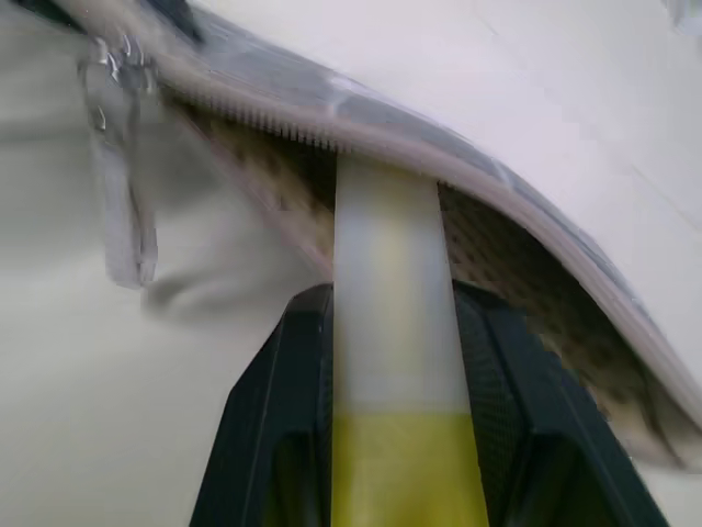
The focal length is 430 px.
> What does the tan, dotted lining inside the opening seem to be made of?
It seems to be made of mesh fabric.
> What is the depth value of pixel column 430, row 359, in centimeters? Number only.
7.9
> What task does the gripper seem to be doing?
It seems to be moving a pen-like item into or out of a zippered pouch.
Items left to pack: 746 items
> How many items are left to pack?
746 items
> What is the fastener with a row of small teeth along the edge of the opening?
A zipper
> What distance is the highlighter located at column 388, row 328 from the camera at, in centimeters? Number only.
8.3
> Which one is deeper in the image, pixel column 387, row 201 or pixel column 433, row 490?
pixel column 387, row 201
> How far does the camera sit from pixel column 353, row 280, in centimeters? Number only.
8.9
